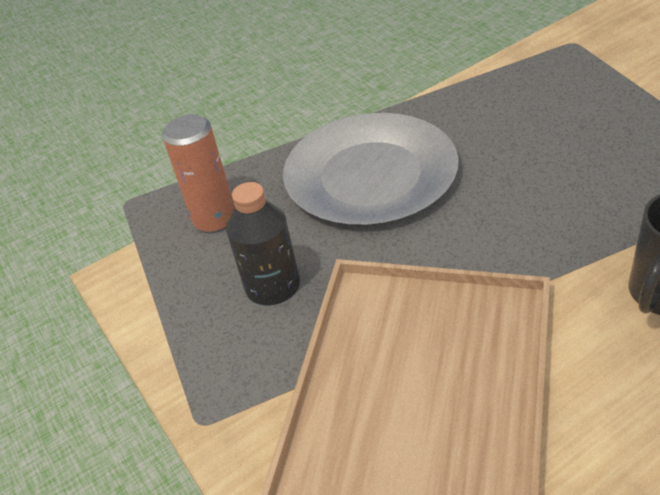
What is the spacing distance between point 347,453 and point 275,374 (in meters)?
0.114

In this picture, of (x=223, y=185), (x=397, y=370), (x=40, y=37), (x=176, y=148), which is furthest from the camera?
(x=40, y=37)

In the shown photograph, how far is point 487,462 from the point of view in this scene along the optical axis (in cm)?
62.4

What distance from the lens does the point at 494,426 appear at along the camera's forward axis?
64.7cm

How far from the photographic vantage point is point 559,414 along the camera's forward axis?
0.651 meters

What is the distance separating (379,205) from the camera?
2.840ft

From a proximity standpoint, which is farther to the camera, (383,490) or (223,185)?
(223,185)

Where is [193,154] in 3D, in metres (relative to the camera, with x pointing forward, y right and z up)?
(0.794, -0.144, 0.098)

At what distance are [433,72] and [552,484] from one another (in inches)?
68.51

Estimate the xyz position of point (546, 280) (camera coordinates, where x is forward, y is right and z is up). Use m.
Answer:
(0.737, 0.213, -0.033)

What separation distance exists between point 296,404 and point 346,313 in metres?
0.122

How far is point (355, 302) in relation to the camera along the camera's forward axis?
0.767 meters

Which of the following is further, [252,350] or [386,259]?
[386,259]

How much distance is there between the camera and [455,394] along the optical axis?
67.4 centimetres

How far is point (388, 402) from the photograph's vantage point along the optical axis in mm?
678

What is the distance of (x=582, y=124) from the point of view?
36.61 inches

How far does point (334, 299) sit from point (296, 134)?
134.0 cm
